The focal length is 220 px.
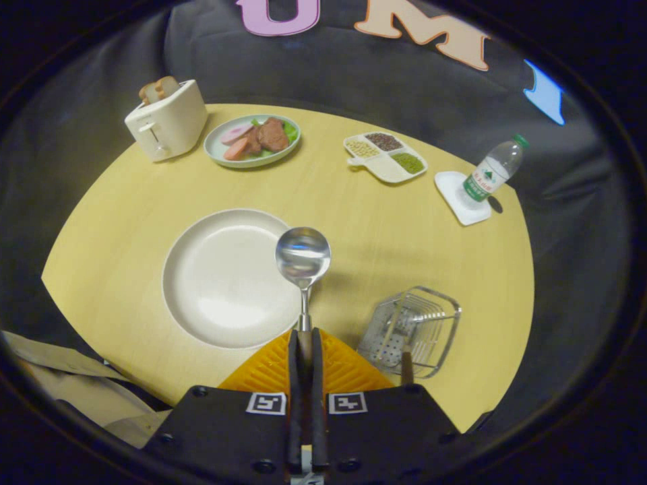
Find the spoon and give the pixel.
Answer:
(302, 259)

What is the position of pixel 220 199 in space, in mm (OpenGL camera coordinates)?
(-183, 90, -361)

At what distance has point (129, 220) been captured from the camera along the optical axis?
32.5cm

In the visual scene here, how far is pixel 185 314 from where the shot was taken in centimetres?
24.8

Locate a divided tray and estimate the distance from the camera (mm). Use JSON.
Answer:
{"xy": [386, 157], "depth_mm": 423}

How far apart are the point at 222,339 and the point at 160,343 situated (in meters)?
0.126

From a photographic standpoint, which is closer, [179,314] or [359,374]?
[359,374]

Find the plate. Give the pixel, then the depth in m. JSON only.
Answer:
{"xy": [223, 276], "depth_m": 0.291}

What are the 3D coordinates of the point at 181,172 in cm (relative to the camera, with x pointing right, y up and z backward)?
(-30.6, 18.2, -38.9)

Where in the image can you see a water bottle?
(491, 171)

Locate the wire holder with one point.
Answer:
[412, 331]

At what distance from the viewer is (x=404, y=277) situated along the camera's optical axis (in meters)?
0.317

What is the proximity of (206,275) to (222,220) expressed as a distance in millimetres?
99

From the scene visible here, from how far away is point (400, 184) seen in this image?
404 mm

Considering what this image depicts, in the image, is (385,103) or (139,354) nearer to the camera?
(139,354)

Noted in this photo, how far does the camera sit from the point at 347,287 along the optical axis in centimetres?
30.6

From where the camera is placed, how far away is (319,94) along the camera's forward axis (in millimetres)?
520

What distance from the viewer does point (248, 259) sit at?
306mm

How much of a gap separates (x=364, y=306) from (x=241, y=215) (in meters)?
0.236

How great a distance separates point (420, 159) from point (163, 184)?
1.871 ft

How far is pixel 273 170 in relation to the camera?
0.399 metres

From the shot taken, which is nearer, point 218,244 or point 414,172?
point 218,244

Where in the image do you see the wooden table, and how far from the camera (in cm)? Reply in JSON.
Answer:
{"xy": [129, 222], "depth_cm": 32.3}
